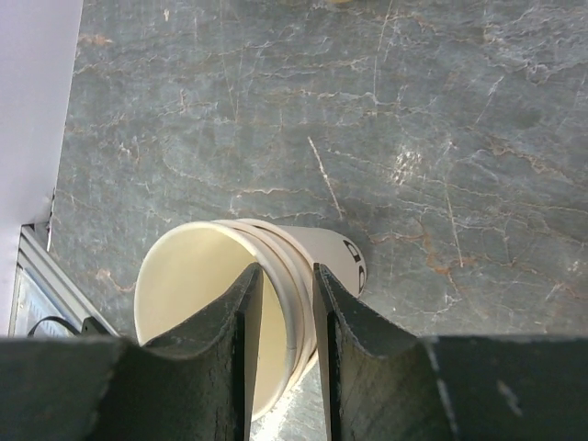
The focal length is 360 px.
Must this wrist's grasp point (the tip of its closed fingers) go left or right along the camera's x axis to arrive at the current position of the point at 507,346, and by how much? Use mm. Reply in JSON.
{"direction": "right", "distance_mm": 23}

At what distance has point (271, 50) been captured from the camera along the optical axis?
0.947 ft

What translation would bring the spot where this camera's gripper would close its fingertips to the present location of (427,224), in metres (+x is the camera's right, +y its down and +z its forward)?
(0.093, -0.019, 0.092)

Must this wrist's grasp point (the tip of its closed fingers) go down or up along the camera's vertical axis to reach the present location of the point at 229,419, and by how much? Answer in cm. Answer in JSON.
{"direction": "down", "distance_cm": 2.0}

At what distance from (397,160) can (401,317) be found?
0.368 ft

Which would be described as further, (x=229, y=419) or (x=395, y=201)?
(x=395, y=201)

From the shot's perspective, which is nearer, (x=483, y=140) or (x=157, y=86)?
(x=483, y=140)

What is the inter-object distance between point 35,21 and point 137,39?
0.626 feet

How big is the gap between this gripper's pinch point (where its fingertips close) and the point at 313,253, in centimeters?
3.6

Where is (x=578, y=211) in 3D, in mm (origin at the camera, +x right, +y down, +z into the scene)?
(159, -5, 197)

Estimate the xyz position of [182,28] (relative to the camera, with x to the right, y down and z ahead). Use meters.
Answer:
(-0.104, -0.182, 0.338)

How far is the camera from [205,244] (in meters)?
0.181

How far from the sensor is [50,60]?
48.4 cm

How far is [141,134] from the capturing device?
15.29 inches

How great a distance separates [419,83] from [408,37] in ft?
0.102

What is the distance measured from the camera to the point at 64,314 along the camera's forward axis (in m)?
0.531

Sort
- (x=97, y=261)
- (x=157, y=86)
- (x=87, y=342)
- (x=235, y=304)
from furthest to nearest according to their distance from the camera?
(x=97, y=261) > (x=157, y=86) > (x=235, y=304) > (x=87, y=342)

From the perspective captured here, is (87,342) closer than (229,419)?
Yes

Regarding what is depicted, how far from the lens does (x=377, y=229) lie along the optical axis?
0.261 meters

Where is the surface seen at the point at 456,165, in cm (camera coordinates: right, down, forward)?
(10.4, -3.5, 22.7)

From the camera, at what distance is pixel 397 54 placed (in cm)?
23.8

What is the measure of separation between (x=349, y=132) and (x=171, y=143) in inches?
7.65

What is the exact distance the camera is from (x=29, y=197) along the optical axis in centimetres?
55.7

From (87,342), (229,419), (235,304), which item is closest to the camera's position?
(87,342)

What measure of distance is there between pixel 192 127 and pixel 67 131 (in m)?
0.236

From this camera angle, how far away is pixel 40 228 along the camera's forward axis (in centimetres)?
56.0

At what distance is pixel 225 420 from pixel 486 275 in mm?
207
